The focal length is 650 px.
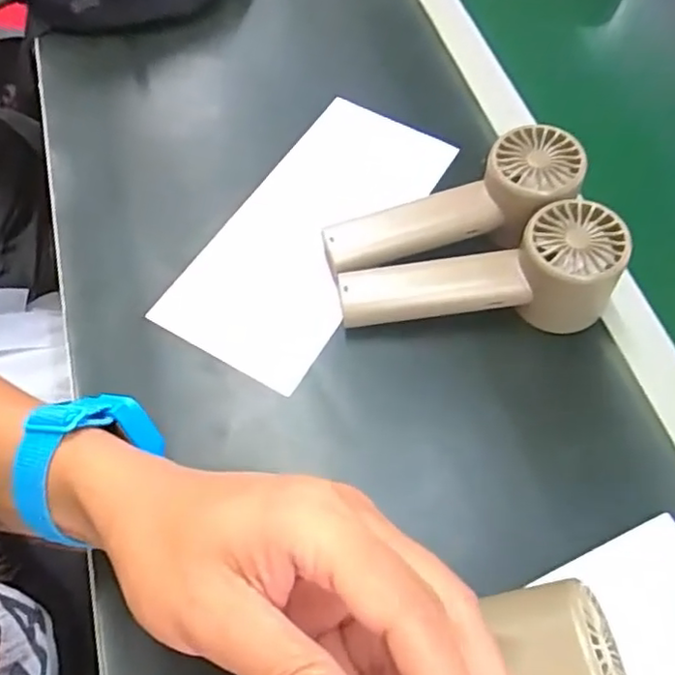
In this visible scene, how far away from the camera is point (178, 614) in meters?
0.18

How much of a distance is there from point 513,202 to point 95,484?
27.4 centimetres

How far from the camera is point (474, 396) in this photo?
1.229 feet

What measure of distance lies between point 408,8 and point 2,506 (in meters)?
0.48

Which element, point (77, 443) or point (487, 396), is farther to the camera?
point (487, 396)

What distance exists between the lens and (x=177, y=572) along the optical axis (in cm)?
18.6

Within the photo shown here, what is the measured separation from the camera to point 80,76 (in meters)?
0.49

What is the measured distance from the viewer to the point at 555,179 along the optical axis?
37.6 centimetres

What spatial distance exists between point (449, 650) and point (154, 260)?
0.31 metres

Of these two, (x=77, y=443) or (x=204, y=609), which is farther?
(x=77, y=443)

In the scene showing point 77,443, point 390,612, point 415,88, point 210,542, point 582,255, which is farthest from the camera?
point 415,88

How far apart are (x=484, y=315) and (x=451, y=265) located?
36mm

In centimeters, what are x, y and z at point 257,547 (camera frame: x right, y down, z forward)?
(-2.2, 5.9, 18.1)

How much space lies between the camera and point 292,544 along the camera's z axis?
0.580 feet

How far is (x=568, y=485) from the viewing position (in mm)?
363

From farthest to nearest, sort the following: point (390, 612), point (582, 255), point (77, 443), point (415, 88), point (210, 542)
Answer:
point (415, 88), point (582, 255), point (77, 443), point (210, 542), point (390, 612)

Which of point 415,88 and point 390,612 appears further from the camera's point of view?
point 415,88

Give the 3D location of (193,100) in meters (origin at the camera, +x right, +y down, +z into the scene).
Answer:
(-0.110, -0.181, 0.495)

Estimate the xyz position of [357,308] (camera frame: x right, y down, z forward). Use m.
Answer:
(0.011, -0.016, 0.375)

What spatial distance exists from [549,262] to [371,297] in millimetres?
99

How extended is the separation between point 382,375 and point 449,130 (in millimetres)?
196

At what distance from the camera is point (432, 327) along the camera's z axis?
0.38 meters

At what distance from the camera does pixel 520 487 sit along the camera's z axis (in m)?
0.36
